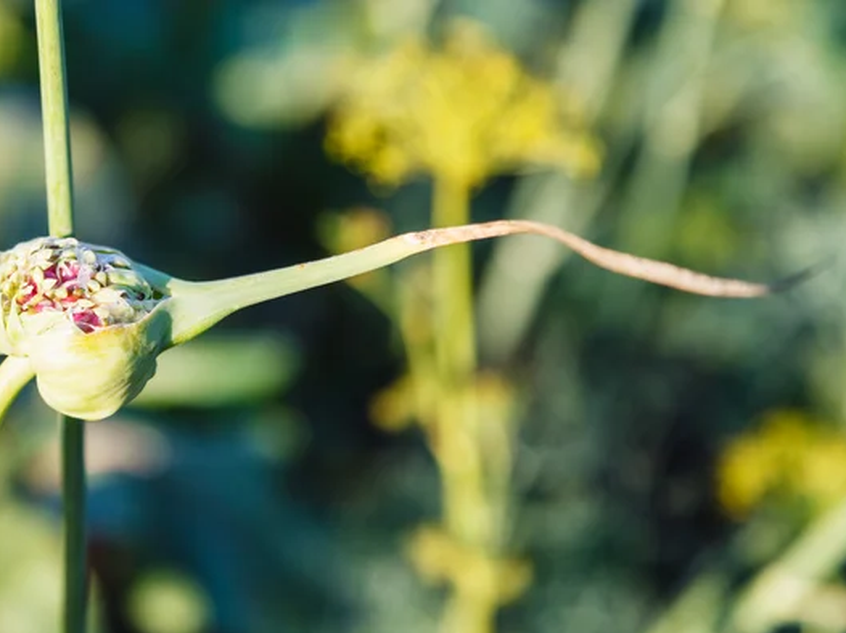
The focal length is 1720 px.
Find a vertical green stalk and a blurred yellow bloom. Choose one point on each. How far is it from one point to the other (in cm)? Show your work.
Vertical green stalk: pixel (454, 368), depth ≈ 53.1 cm
Blurred yellow bloom: pixel (455, 116), depth ≈ 50.9 cm
Offset across the image ≈ 7.5 cm
Depth offset = 53.1 - 50.9 = 2.2 cm
Straight-line distance = √(offset across the image² + depth offset²) = √(7.5² + 2.2²) = 7.8 cm
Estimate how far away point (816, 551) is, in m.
0.514
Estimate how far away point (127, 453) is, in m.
0.658
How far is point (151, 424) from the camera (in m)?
0.676
